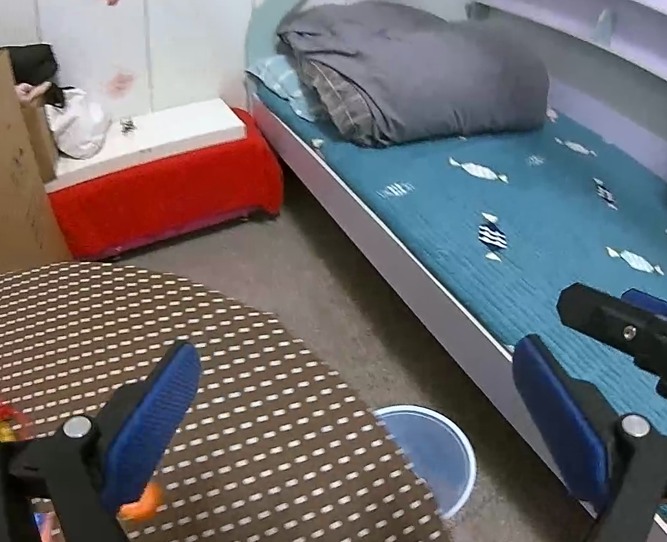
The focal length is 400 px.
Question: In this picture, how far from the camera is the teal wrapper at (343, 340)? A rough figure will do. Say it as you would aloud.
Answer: Not in the image.

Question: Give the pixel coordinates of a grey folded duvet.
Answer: (416, 71)

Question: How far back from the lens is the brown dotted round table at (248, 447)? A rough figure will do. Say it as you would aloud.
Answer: Twenty-three centimetres.

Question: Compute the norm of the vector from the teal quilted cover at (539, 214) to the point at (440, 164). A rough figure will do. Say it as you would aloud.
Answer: Thirty-one centimetres.

